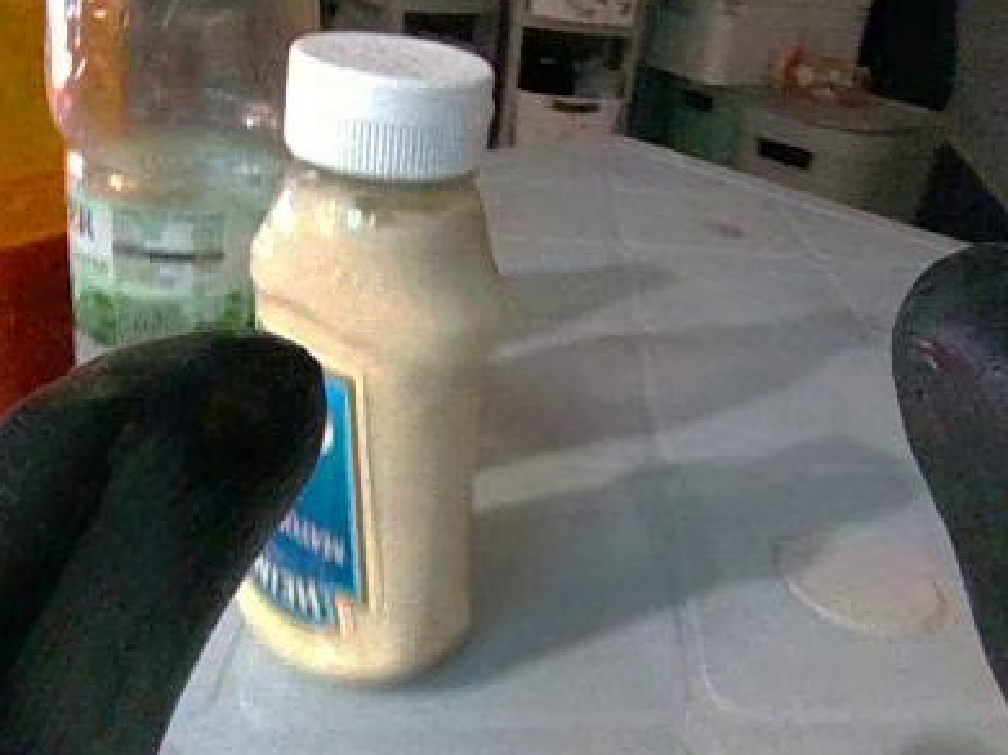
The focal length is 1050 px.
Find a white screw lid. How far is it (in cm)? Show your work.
Position in the image: (380, 106)
Edge pixels: (288, 99), (491, 115)
Apparent span = √((491 - 288)² + (115 - 99)²) = 204 px
Actual span ≈ 3.7 cm
Distance from the camera = focal length · actual span / apparent span = 1050 · 3.7 / 204 = 19.0 cm
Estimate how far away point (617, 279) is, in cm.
47.9
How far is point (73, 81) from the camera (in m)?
0.23
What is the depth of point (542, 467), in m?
0.32
